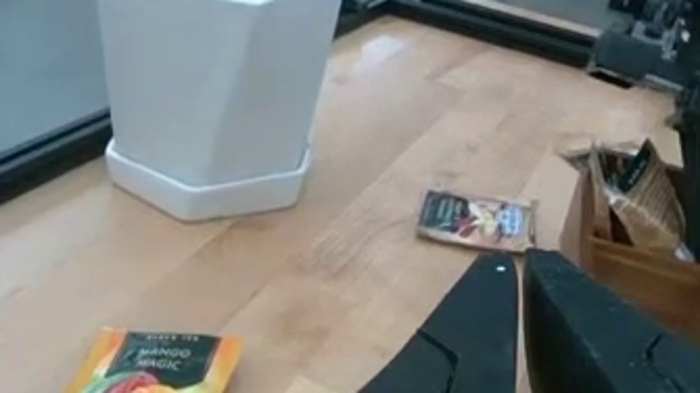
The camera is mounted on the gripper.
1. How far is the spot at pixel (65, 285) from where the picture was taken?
360 millimetres
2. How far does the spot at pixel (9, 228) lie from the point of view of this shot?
393 millimetres
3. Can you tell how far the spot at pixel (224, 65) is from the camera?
356 millimetres
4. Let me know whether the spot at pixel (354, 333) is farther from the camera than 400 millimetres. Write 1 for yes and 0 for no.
0
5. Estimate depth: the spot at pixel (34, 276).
363 millimetres
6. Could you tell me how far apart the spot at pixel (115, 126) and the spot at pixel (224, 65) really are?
83 millimetres
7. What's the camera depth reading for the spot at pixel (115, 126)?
398 millimetres
